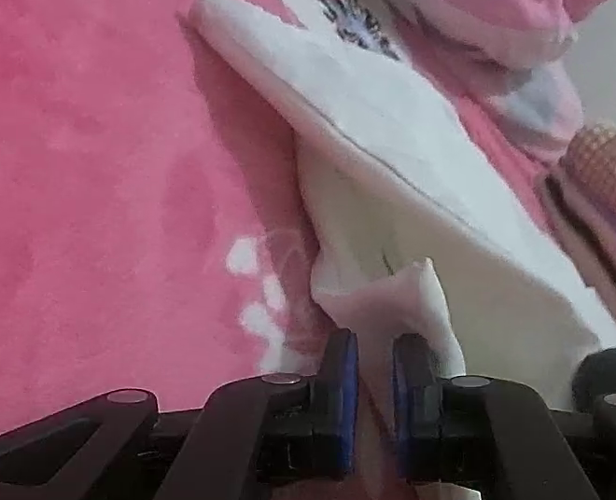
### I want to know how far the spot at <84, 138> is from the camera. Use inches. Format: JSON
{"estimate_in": 6.0}

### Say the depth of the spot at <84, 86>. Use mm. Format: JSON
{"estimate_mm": 164}

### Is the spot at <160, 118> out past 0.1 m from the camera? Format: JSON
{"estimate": true}

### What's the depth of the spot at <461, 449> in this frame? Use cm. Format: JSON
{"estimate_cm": 10.1}

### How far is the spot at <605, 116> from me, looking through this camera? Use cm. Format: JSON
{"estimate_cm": 171.0}

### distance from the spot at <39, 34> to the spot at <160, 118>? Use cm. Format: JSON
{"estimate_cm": 4.3}

